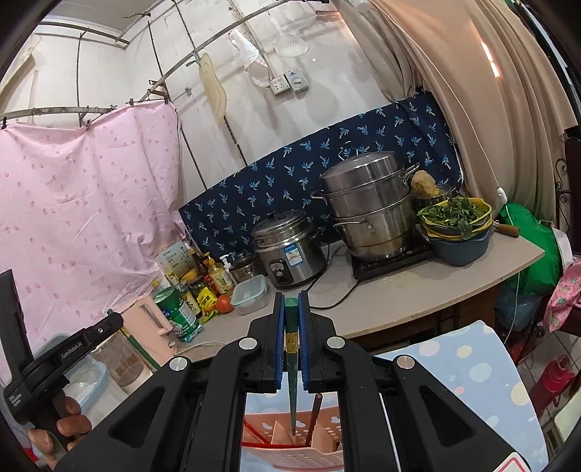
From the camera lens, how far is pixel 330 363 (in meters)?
0.071

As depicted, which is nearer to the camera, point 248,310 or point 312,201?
point 248,310

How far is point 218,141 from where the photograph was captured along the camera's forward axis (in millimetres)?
1093

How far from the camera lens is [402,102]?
2.486ft

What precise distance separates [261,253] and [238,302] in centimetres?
20.5

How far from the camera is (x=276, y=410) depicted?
409 millimetres

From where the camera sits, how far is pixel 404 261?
0.644 metres

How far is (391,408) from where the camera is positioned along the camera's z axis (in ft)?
0.185

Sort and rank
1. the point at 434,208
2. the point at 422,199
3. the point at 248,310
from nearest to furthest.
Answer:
the point at 434,208, the point at 422,199, the point at 248,310

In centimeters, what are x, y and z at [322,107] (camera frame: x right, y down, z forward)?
(14.8, -67.1, 95.2)

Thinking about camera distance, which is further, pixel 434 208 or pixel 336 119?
pixel 336 119

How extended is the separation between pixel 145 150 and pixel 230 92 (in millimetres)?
544

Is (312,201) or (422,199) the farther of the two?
(312,201)

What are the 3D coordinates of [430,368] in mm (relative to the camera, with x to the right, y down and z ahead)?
(278, 250, 339)

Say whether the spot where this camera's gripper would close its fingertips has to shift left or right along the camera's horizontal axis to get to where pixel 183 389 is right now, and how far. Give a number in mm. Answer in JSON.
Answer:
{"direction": "left", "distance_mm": 36}

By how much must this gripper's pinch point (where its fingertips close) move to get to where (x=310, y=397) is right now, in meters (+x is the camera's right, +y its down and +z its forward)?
(0.040, 0.300, 0.283)

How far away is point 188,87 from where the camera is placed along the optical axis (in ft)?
3.237

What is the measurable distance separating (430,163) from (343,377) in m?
0.991

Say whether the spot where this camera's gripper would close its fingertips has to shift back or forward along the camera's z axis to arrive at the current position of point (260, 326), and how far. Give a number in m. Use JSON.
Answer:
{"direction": "back", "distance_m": 0.037}

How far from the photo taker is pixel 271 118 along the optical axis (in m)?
1.011

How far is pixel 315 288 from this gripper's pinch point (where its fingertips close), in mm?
691

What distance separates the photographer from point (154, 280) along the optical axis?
91.4 cm

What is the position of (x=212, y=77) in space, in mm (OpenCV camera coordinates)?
(-348, -725, 738)

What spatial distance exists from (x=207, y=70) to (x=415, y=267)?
1.162m

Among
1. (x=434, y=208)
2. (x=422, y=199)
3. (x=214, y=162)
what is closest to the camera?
(x=434, y=208)

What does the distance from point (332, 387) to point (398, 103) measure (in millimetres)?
1069

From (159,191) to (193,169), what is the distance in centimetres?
26.6
